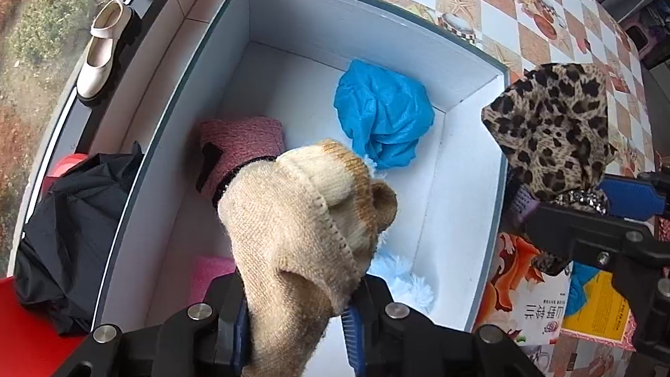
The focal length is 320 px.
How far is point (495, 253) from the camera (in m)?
0.196
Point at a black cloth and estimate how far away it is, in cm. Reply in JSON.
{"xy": [65, 246], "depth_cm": 35.4}
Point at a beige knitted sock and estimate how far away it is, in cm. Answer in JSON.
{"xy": [303, 218], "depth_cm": 7.6}
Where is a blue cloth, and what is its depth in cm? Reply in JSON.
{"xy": [384, 110], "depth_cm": 21.6}
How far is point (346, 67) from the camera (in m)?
0.268
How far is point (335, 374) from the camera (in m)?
0.224
